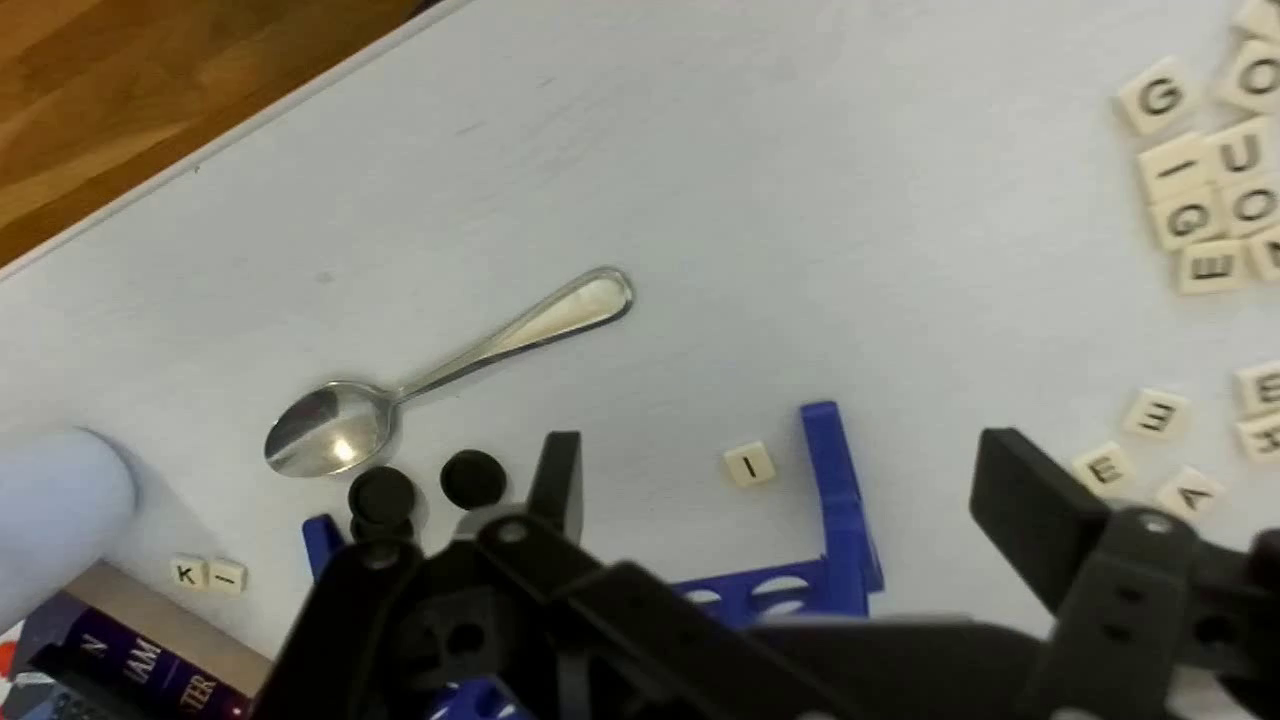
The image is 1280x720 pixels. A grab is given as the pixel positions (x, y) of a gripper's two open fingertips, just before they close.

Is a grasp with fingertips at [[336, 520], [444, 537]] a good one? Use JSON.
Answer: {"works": false, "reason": "slips"}

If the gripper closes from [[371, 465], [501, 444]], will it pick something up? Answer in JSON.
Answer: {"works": false, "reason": "misses"}

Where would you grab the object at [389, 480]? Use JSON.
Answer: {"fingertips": [[317, 452], [451, 541]]}

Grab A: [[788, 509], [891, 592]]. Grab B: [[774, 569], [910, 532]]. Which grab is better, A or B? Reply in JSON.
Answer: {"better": "A", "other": "finger_hits_object"}

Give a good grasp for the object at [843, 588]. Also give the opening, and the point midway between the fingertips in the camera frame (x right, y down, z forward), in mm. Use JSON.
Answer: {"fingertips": [[747, 618], [865, 493]], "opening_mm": 79, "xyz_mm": [63, 78, 294]}

